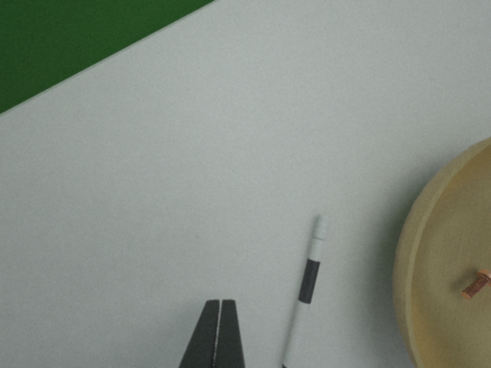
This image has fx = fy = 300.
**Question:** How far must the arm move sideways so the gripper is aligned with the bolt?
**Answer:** About 6.5 inches to the right, I think.

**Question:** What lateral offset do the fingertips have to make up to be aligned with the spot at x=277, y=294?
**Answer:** Something like 1.2 inches to the right.

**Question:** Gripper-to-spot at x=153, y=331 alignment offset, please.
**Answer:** Move 1.5 inches to the left and 0.9 inches down to align with the spot at x=153, y=331.

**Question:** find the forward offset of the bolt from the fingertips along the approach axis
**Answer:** 1.8 inches forward.

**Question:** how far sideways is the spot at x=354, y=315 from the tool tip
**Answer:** Maybe 3.2 inches to the right.

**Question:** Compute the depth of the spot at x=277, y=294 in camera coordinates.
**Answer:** The spot at x=277, y=294 sits about 7.0 inches away.

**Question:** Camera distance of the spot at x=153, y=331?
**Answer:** The depth is 6.4 inches.

